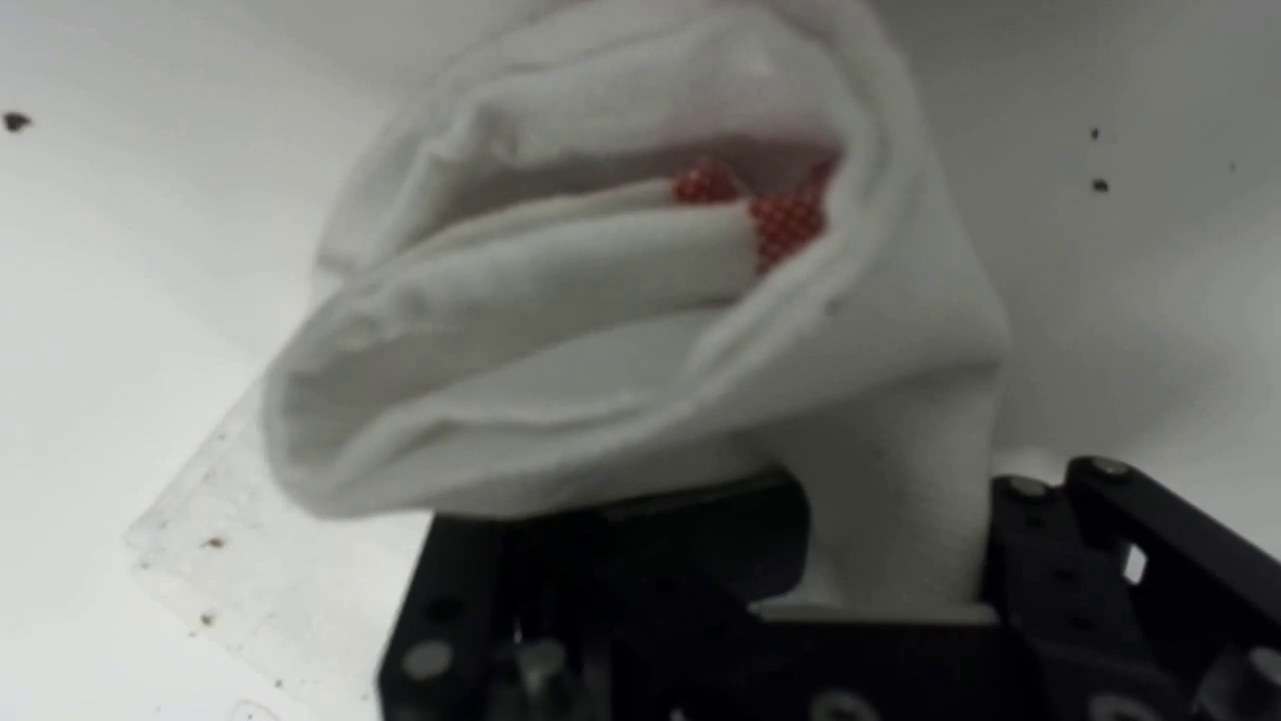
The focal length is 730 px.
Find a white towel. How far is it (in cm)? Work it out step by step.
Position in the image: (553, 358)
Edges: (334, 214), (1004, 328)
Size in pixels = √((1004 − 334)² + (328 − 214)²) = 680 px
Real size ≈ 13.5 cm
Depth = focal length × real size ÷ size in pixels = 730 × 13.5 ÷ 680 = 14.5 cm
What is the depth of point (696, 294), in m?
0.13
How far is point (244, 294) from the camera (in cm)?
16.4
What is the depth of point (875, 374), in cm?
13.3
